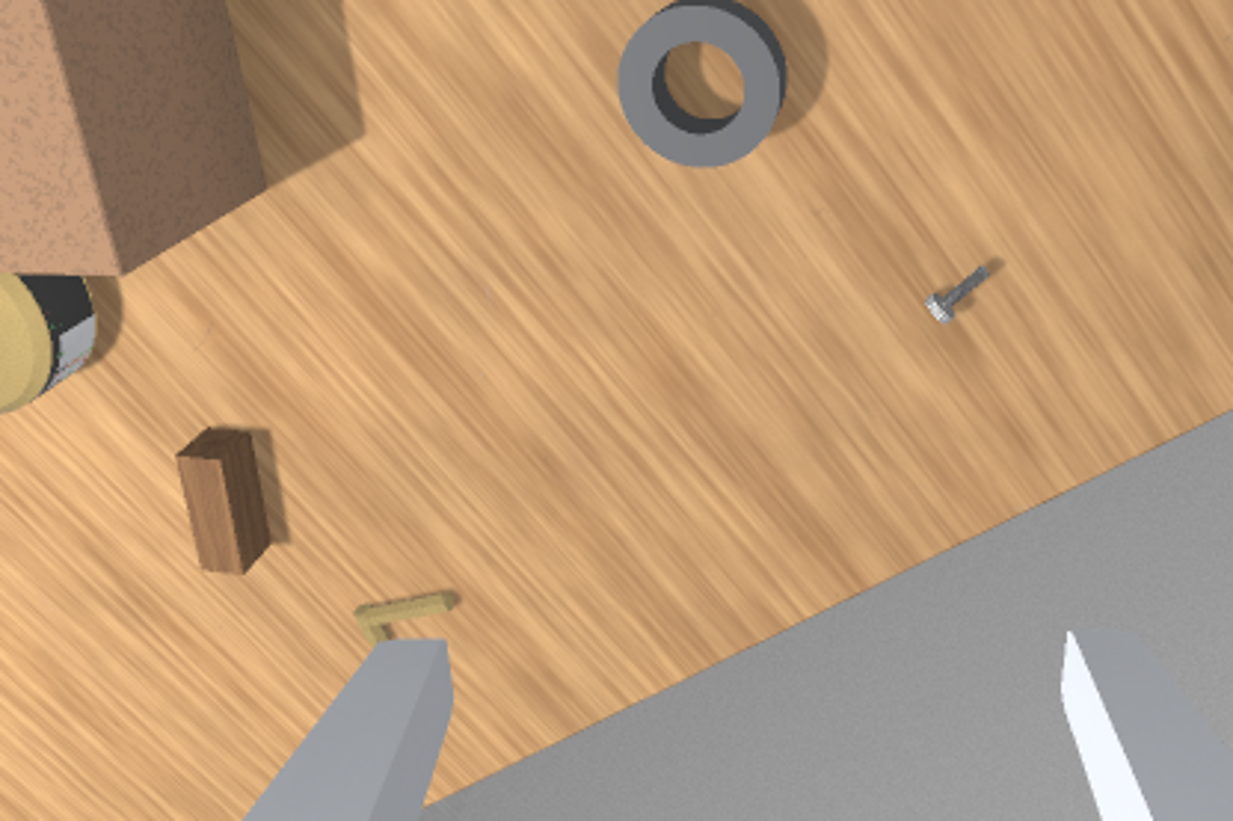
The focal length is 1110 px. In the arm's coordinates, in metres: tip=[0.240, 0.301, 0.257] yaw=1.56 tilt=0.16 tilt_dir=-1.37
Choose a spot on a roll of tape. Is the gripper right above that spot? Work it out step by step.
Roll of tape: pixel (668, 114)
Spot straight below the gripper: (888, 48)
Error right in the picture ~ -0.075 m
Error up in the picture ~ -0.023 m
Picture right, in the arm's axes = (cos(yaw), sin(yaw)) = (cos(1.56), sin(1.56)) = (0.011, 1.000)
Picture up, in the arm's axes = (-sin(yaw), cos(yaw)) = (-1.000, 0.011)
Move = error right * picture right + error up * picture up = -0.075 * (0.011, 1.000) + (-0.023) * (-1.000, 0.011) = (0.022, -0.075) m
Goal = tip + move = (0.240, 0.301) + (0.022, -0.075) = (0.262, 0.226) m
Length of the move = sqrt(0.022**2 + (-0.075)**2) = 0.078 m
Lined up (within 0.02 m)? 0.078 >= 0.02, so no
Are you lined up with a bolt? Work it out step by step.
Bolt: pixel (955, 294)
Spot straight below the gripper: (888, 48)
Error right in the picture ~ 0.028 m
Error up in the picture ~ -0.088 m
Picture right, in the arm's axes = (cos(yaw), sin(yaw)) = (cos(1.56), sin(1.56)) = (0.011, 1.000)
Picture up, in the arm's axes = (-sin(yaw), cos(yaw)) = (-1.000, 0.011)
Move = error right * picture right + error up * picture up = 0.028 * (0.011, 1.000) + (-0.088) * (-1.000, 0.011) = (0.088, 0.027) m
Goal = tip + move = (0.240, 0.301) + (0.088, 0.027) = (0.328, 0.328) m
Length of the move = sqrt(0.088**2 + 0.027**2) = 0.092 m
Lined up (within 0.02 m)? 0.092 >= 0.02, so no
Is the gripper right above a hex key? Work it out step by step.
Hex key: pixel (398, 612)
Spot straight below the gripper: (888, 48)
Error right in the picture ~ -0.211 m
Error up in the picture ~ -0.263 m
Picture right, in the arm's axes = (cos(yaw), sin(yaw)) = (cos(1.56), sin(1.56)) = (0.011, 1.000)
Picture up, in the arm's axes = (-sin(yaw), cos(yaw)) = (-1.000, 0.011)
Move = error right * picture right + error up * picture up = -0.211 * (0.011, 1.000) + (-0.263) * (-1.000, 0.011) = (0.261, -0.214) m
Goal = tip + move = (0.240, 0.301) + (0.261, -0.214) = (0.501, 0.087) m
Length of the move = sqrt(0.261**2 + (-0.214)**2) = 0.338 m
Lined up (within 0.02 m)? 0.338 >= 0.02, so no
